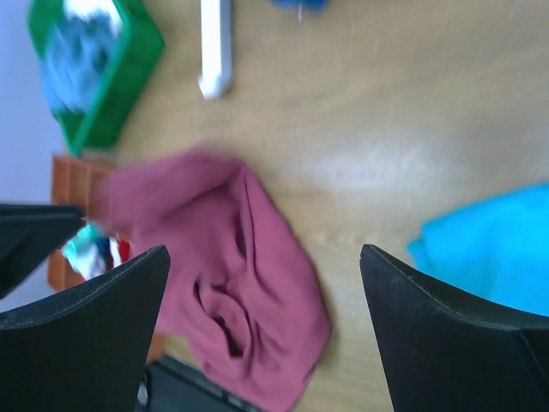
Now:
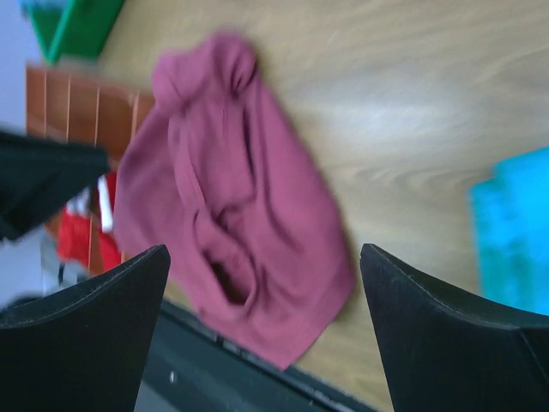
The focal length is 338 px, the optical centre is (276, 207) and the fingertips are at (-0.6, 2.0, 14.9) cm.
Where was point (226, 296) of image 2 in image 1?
[227, 350]
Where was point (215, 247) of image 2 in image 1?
[216, 306]
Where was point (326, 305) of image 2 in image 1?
[307, 352]
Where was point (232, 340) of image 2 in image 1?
[234, 393]
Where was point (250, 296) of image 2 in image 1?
[247, 348]
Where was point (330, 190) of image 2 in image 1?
[306, 251]
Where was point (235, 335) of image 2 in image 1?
[237, 388]
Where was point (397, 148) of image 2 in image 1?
[354, 214]
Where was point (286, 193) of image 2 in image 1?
[270, 257]
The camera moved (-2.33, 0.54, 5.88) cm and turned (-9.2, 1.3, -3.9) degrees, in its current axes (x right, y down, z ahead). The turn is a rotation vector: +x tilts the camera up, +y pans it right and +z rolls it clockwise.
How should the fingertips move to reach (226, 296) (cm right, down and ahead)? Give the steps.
Match in image 1: (227, 350)
Lens distortion: small, but the shift is too small to rely on once the turn is undone
Estimated depth: about 31.8 cm
Right of the camera = (x - centre x) * depth / focal length = (226 - 276) * 31.8 / 338 = -4.7 cm
Down from the camera = (y - centre y) * depth / focal length = (296 - 207) * 31.8 / 338 = 8.4 cm
From the fingertips = (right, down, depth) - fingertips = (-4.7, 8.4, 31.8) - (-0.6, 2.0, 14.9) = (-4.1, 6.4, 16.9) cm
Between the fingers? no
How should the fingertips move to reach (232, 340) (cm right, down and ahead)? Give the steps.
Match in image 1: (234, 393)
Lens distortion: small, but the shift is too small to rely on once the turn is undone
Estimated depth: about 34.7 cm
Right of the camera = (x - centre x) * depth / focal length = (232 - 276) * 34.7 / 338 = -4.5 cm
Down from the camera = (y - centre y) * depth / focal length = (340 - 207) * 34.7 / 338 = 13.7 cm
From the fingertips = (right, down, depth) - fingertips = (-4.5, 13.7, 34.7) - (-0.6, 2.0, 14.9) = (-3.9, 11.7, 19.8) cm
Between the fingers? no
